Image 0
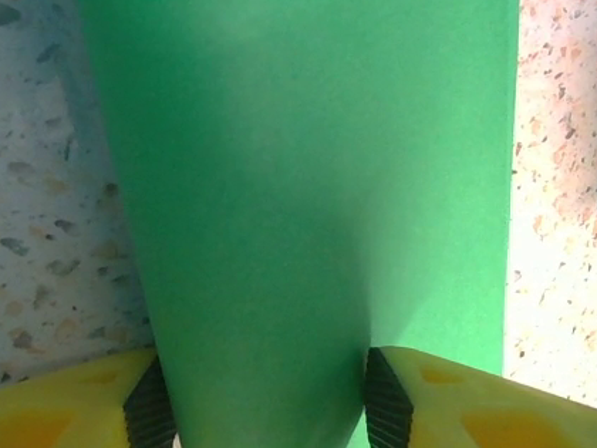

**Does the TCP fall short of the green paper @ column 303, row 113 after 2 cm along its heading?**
No.

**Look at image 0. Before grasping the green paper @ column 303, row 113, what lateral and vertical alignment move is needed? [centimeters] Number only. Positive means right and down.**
[0.5, -4.4]

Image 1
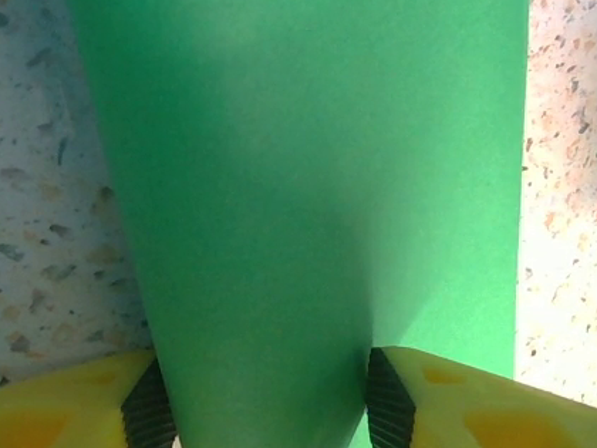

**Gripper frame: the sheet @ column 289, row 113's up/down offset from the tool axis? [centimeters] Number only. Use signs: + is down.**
-4.5

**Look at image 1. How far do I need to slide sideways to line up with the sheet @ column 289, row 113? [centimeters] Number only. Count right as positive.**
0.3

